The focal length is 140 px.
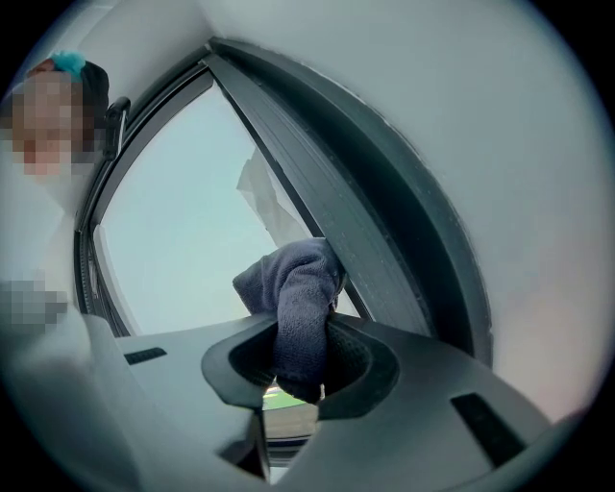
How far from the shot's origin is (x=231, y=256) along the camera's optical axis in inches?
10.93

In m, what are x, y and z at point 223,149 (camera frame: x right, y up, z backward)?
(-0.188, 0.210, -0.269)

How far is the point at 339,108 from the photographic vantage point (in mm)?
70

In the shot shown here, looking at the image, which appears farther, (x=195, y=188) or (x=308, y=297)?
(x=195, y=188)

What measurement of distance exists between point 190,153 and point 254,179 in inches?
9.41

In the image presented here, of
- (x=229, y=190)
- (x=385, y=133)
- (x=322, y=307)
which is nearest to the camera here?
(x=385, y=133)

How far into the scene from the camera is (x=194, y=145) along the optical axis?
272mm

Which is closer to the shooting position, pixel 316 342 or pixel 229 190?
pixel 316 342

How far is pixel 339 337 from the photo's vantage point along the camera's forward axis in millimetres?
72

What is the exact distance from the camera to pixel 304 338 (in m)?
0.076

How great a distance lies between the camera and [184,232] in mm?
281

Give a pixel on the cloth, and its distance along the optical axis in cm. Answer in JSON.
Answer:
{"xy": [299, 299], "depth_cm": 8.6}

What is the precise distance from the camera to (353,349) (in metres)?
0.064

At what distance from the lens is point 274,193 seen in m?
0.192

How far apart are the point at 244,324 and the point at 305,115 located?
0.149 meters

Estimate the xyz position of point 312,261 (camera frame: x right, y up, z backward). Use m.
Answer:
(0.004, -0.014, -0.100)

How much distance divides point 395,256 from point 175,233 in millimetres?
425

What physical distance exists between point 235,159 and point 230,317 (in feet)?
1.141
